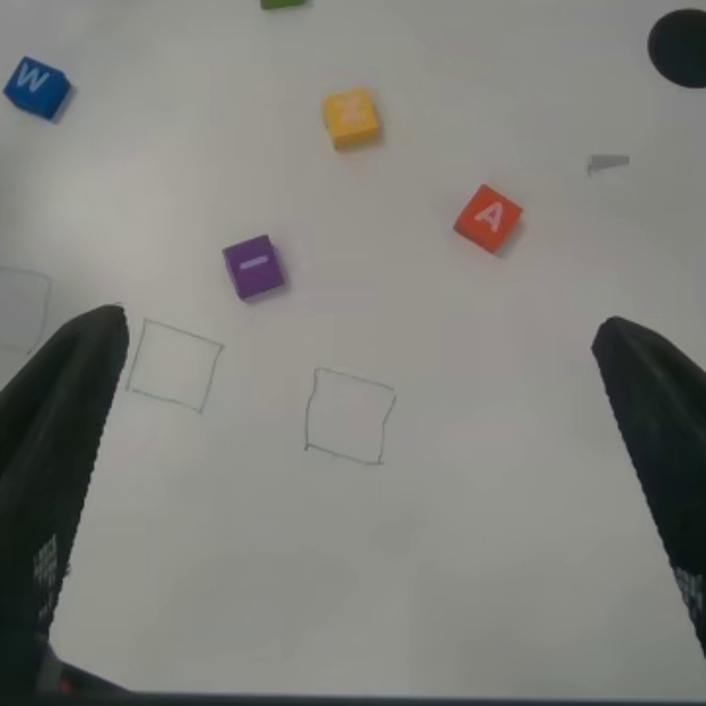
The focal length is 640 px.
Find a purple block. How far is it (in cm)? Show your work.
Pixel: (252, 261)
Edges: (244, 241), (263, 291)
Size in the image = √((263 - 244)² + (291 - 241)²) = 53 px
Real size ≈ 3.2 cm
Distance = focal length · real size / size in the image = 640 · 3.2 / 53 = 38.6 cm
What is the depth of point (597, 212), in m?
0.405
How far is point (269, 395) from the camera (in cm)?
38.7
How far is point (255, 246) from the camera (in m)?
0.388
